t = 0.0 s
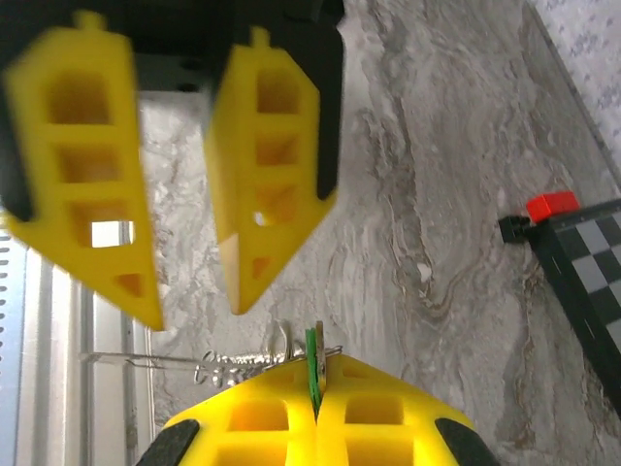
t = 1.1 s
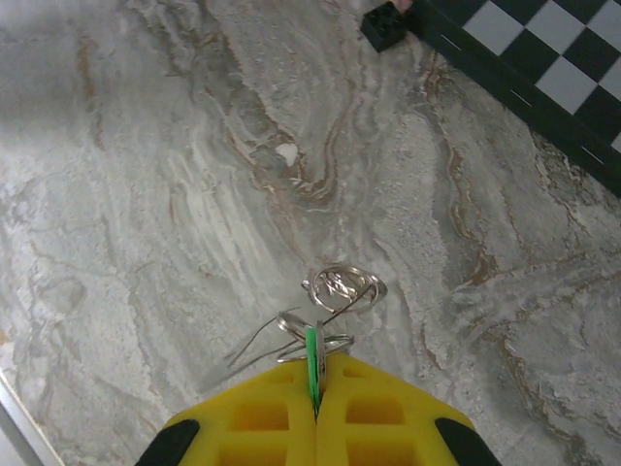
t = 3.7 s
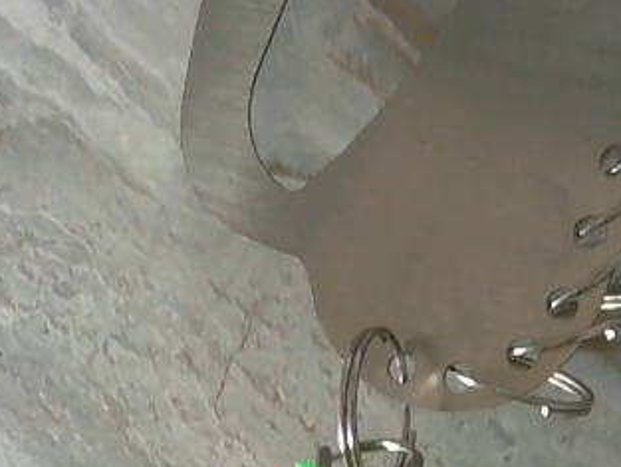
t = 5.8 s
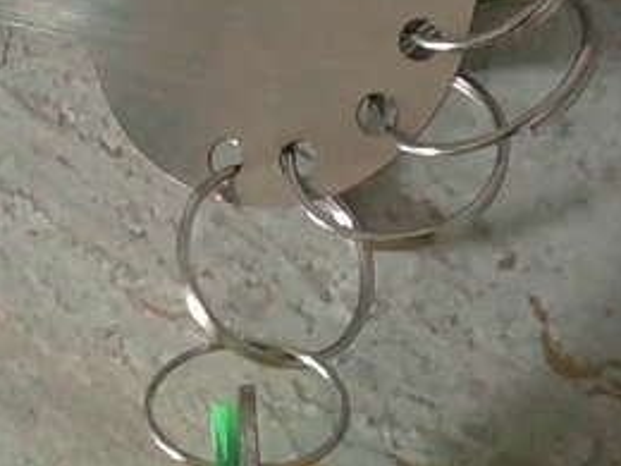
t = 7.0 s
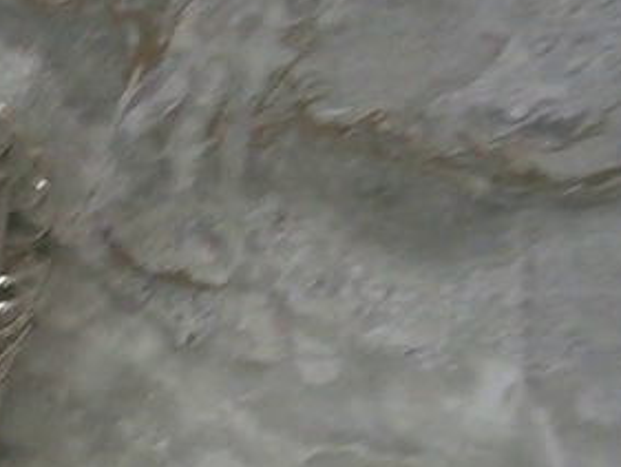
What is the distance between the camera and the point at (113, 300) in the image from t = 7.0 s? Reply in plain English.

The point at (113, 300) in the image from t = 7.0 s is at a depth of 0.242 meters.

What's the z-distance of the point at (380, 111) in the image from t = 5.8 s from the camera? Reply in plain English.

The point at (380, 111) in the image from t = 5.8 s is at a depth of 0.104 meters.

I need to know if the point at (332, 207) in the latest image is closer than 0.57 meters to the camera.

yep

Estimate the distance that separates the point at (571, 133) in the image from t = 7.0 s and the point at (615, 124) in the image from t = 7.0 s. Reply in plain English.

The direct distance between the point at (571, 133) in the image from t = 7.0 s and the point at (615, 124) in the image from t = 7.0 s works out to 0.012 meters.

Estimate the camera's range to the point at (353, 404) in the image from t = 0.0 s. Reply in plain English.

The photo places the point at (353, 404) in the image from t = 0.0 s at a depth of 0.071 meters.

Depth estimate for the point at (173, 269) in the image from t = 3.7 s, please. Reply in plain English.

The estimated depth of the point at (173, 269) in the image from t = 3.7 s from the camera is 0.150 meters.

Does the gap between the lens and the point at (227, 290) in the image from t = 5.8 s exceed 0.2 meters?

nope

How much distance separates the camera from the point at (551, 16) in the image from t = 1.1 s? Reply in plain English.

The camera is separated from the point at (551, 16) in the image from t = 1.1 s by 0.332 meters.

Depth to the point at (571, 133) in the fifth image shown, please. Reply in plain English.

The estimated depth of the point at (571, 133) in the fifth image shown from the camera is 0.261 meters.

